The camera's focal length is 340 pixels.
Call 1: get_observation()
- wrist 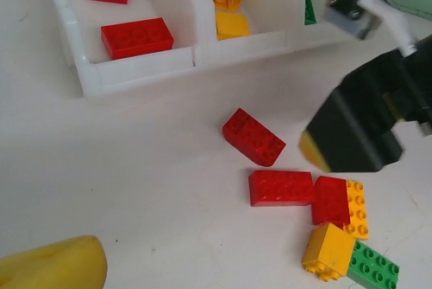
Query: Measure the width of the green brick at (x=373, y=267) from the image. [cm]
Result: 3.5
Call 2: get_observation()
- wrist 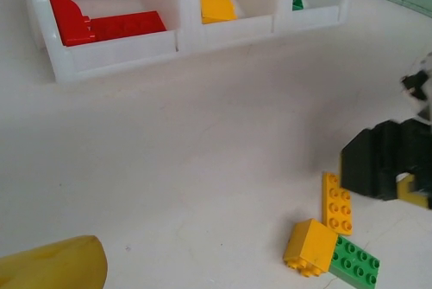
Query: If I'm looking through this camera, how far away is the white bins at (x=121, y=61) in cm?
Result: 29.1
